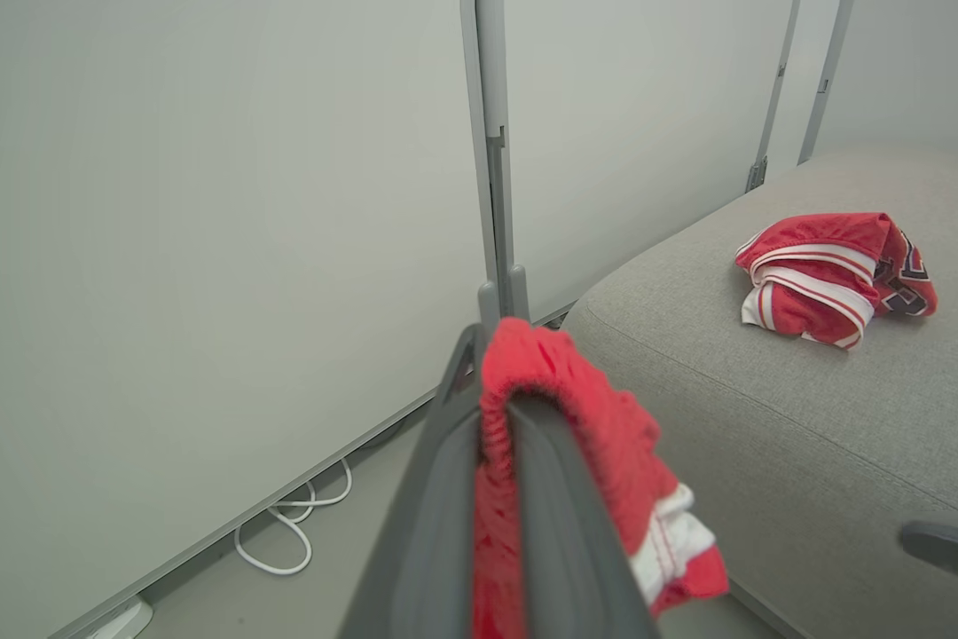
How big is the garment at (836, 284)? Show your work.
True size ≈ 12.5 cm
Opposite edges: (828, 214), (844, 348)
Apparent size = √((844 − 828)² + (348 − 214)²) = 135 px
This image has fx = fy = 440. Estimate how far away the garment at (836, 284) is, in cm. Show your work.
Distance = focal length × true size ÷ apparent size = 440 × 12.5 ÷ 135 = 40.7 cm
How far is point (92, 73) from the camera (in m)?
0.354
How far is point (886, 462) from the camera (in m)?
0.328
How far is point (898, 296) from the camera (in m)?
0.402
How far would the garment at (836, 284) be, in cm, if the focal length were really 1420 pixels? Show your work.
Distance = focal length × true size ÷ apparent size = 1420 × 12.5 ÷ 135 = 131.5 cm
